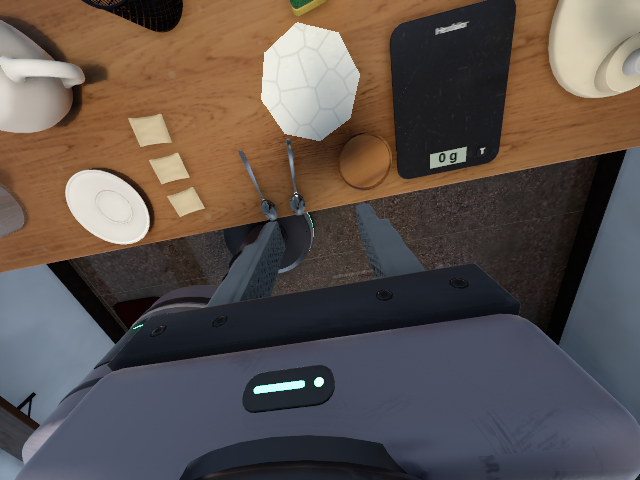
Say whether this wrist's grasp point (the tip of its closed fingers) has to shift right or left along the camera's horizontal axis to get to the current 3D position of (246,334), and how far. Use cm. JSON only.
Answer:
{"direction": "left", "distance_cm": 2.0}

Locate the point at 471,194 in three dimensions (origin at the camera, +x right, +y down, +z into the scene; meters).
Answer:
(0.814, -0.245, 1.259)

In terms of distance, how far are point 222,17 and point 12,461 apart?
205.5 centimetres

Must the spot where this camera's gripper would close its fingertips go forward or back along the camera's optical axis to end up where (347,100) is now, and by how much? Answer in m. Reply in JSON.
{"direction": "forward", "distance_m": 0.195}

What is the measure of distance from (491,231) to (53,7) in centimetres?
173.3

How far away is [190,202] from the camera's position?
453 millimetres

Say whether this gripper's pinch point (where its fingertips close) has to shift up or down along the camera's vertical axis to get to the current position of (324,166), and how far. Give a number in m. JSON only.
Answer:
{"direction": "up", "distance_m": 0.124}

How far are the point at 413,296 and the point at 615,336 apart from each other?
2.023 meters

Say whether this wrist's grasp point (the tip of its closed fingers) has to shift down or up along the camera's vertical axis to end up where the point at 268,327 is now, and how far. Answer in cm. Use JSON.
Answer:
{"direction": "down", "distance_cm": 3.5}

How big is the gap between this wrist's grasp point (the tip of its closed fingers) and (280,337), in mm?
129

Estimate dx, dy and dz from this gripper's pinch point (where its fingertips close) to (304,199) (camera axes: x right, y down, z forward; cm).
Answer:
(-2.9, -6.9, 27.1)

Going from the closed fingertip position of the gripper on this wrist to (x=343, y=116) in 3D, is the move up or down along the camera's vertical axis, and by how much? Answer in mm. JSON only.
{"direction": "up", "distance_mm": 196}

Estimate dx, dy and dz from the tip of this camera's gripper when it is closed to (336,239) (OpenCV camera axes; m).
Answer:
(0.099, 0.007, 1.202)

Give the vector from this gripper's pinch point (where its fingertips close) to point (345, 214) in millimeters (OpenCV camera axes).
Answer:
(144, -133, 1131)

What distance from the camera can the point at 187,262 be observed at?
1469 mm

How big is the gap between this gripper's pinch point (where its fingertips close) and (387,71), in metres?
0.325

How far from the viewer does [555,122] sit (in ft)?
1.288

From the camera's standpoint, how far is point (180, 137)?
1.340 feet

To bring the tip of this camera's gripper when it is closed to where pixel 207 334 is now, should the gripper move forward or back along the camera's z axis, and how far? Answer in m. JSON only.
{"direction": "back", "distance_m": 0.117}

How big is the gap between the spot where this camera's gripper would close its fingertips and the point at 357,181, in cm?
25.2
